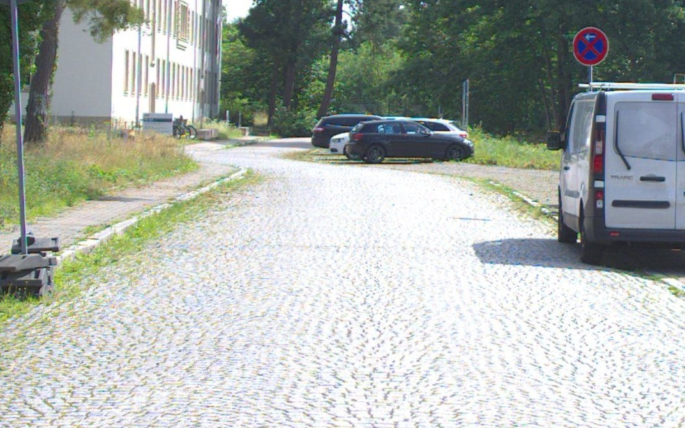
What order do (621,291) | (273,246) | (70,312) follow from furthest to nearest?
(273,246) > (621,291) > (70,312)

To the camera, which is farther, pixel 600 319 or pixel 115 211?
pixel 115 211

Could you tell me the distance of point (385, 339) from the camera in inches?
581

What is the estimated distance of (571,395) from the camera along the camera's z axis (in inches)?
480

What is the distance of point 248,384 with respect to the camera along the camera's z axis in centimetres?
1217

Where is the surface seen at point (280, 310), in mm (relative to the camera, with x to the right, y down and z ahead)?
(-465, 721, 16490)

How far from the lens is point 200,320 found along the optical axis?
52.2 feet

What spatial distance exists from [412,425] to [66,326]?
527cm

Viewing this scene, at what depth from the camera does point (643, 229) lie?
23.3 m

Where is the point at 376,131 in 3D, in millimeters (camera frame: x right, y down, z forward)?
(1151, -2719, 72455)

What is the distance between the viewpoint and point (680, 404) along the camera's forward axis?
12.0 metres

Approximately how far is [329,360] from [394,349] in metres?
0.80

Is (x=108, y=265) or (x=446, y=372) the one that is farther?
(x=108, y=265)

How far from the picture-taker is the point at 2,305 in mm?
16818

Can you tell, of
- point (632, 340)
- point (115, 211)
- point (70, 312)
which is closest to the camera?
point (632, 340)

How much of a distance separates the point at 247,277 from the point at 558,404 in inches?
323

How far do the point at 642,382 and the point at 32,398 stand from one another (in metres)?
3.66

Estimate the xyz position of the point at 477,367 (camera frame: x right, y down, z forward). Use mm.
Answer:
(822, 924, 13286)

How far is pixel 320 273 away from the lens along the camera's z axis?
20313mm

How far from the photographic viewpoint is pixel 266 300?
17.5 m

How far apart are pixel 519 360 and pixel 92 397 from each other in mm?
3230

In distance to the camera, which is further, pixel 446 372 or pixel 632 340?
pixel 632 340

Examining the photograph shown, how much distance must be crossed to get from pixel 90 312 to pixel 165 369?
3.40 meters
